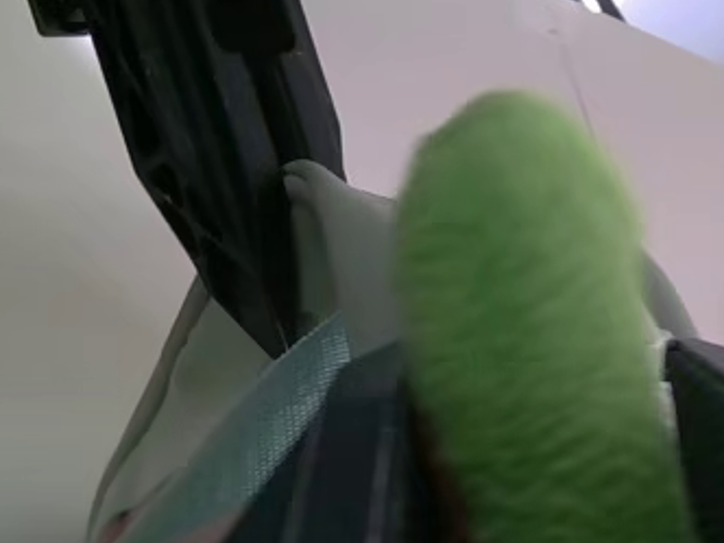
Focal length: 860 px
Using depth, how far is point 626,312 from the green plush keychain at 554,461?
A: 28 millimeters
B: 16 millimeters
Answer: B
how far away is point 404,238 from the camera in this shot
A: 52 millimeters
B: 136 millimeters
C: 84 millimeters
Answer: C
Depth to the green plush keychain at 554,461, please.
A: 146 millimeters
B: 72 millimeters
Answer: B
What's the camera depth reading for point 596,40?
A: 1294 millimeters
B: 880 millimeters
C: 598 millimeters
Answer: C
How far does point 352,384 lie from the point of view of this shot?
A: 41 millimeters
B: 81 millimeters
Answer: B
What's the distance from my viewpoint to point 400,304?
A: 214 millimeters
B: 84 millimeters
C: 134 millimeters
D: 52 millimeters
Answer: B
Is it point 297,214 or point 476,528 that's farther from the camera?
A: point 297,214
B: point 476,528
Answer: A
